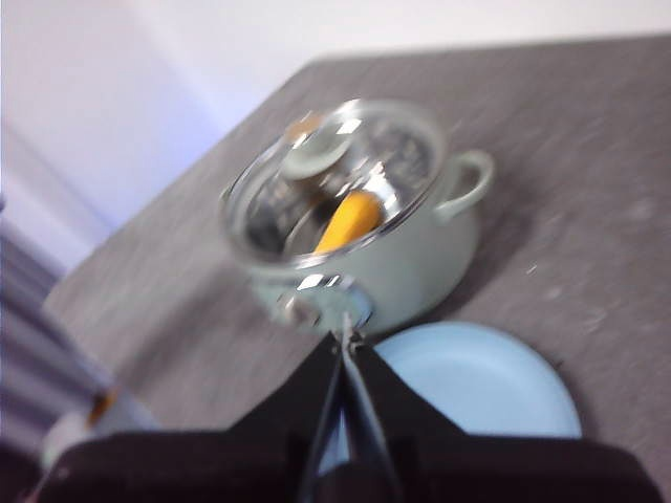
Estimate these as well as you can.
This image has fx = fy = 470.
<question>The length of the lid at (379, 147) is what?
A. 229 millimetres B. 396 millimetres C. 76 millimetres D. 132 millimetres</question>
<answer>A.</answer>
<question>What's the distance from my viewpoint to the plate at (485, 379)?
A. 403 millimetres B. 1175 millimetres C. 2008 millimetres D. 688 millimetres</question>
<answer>A.</answer>
